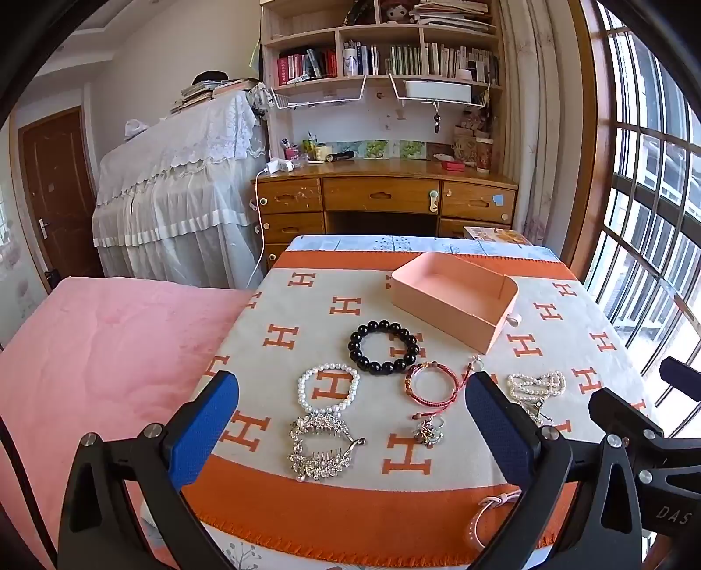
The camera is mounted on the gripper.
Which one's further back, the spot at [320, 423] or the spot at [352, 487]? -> spot at [320, 423]
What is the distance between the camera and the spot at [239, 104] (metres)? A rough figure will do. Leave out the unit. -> 1.01
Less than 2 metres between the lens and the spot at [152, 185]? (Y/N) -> Y
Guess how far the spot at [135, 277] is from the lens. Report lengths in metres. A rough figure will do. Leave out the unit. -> 1.40
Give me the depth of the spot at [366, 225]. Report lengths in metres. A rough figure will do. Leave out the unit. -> 1.30
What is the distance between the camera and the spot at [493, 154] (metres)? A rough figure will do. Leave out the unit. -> 1.08
